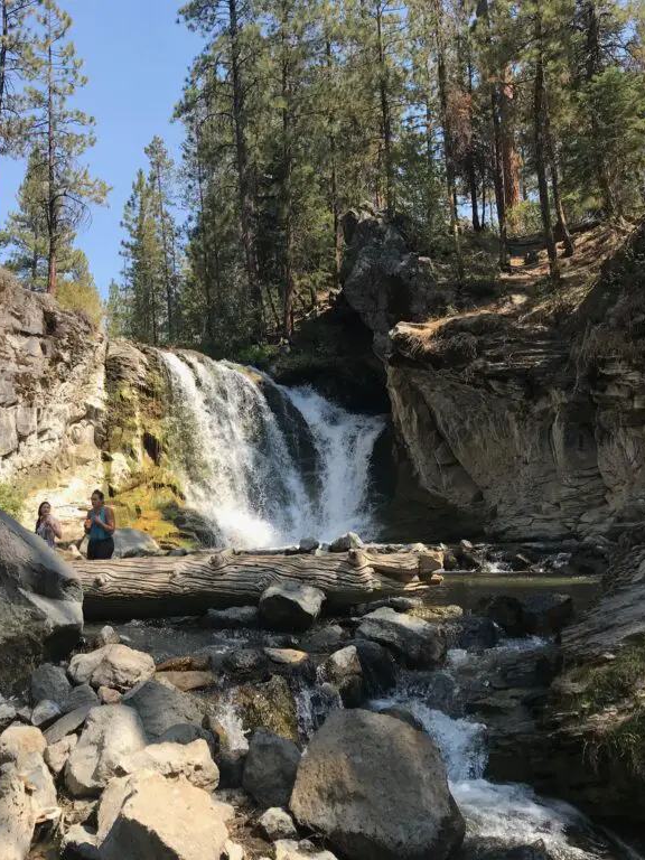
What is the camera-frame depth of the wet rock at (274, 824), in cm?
421.9
